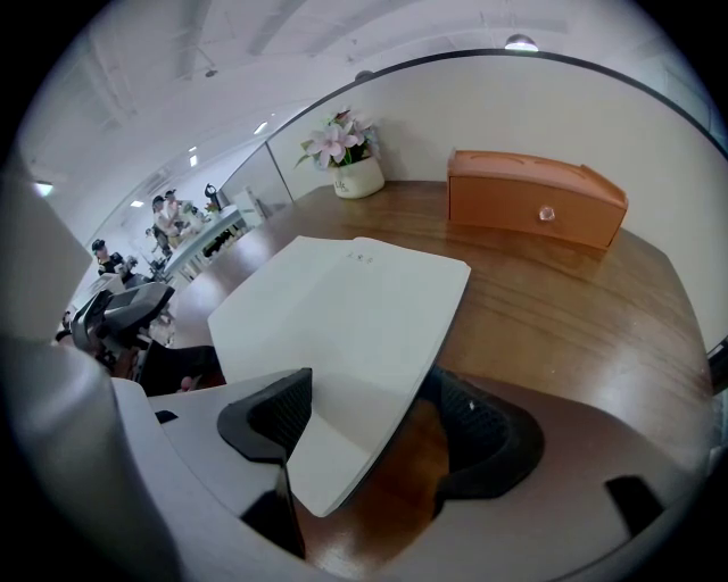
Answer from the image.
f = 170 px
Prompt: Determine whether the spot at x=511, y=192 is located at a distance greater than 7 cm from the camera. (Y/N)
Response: Y

